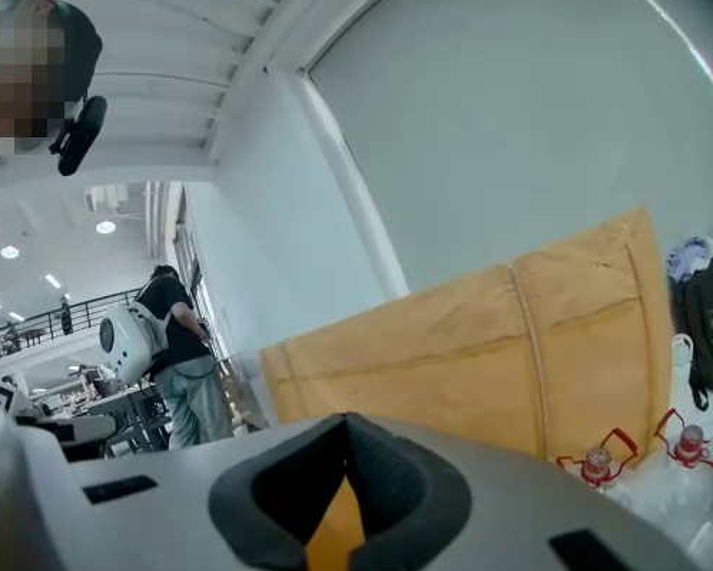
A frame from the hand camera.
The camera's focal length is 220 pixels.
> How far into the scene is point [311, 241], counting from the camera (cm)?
104.2
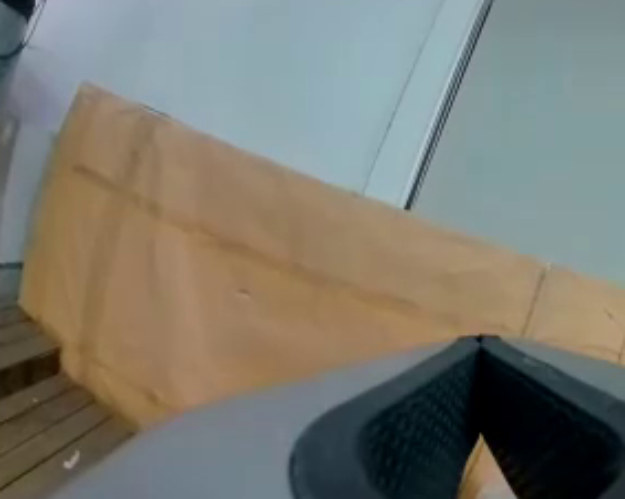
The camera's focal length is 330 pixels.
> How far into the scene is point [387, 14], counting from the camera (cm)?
81.6
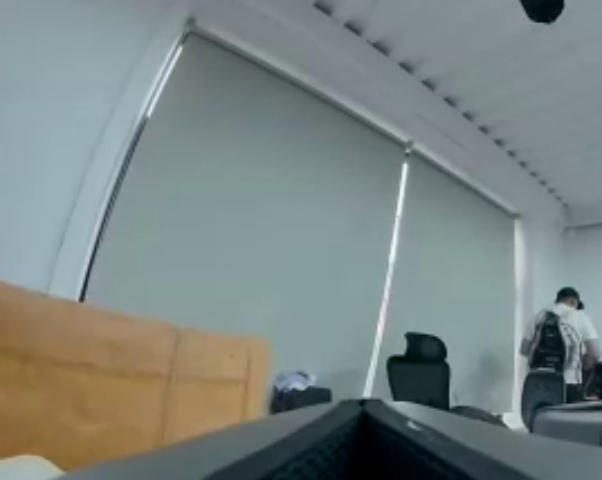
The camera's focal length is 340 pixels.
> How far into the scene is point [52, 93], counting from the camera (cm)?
123.1
